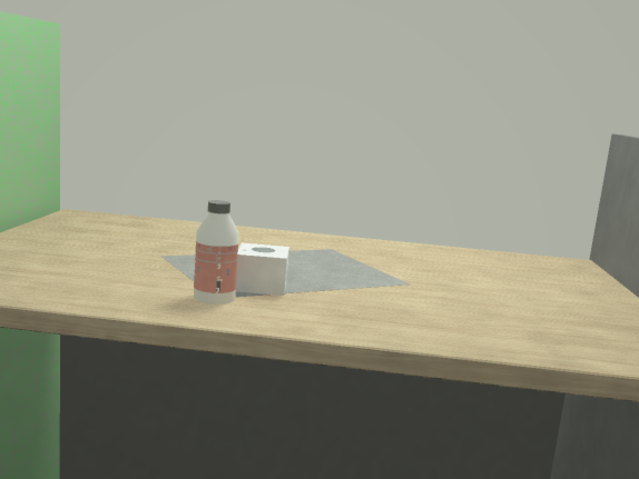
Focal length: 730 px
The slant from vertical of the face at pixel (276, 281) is 0 degrees.
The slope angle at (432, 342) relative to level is 0 degrees.
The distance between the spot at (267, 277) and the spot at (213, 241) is 11 cm.
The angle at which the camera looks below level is 12 degrees.
